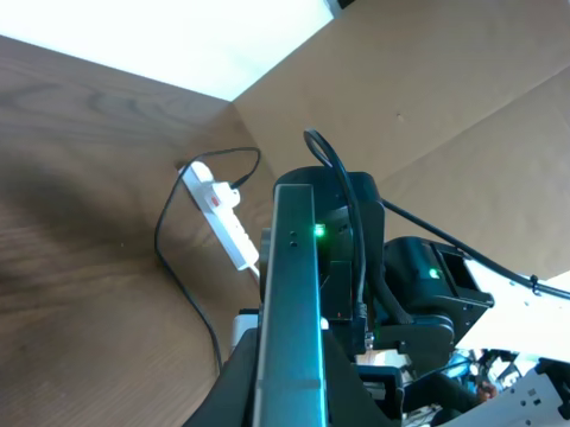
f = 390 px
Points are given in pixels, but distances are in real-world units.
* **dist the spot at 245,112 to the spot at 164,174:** 0.482 meters
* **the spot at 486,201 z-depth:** 0.885 meters
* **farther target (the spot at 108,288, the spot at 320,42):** the spot at 320,42
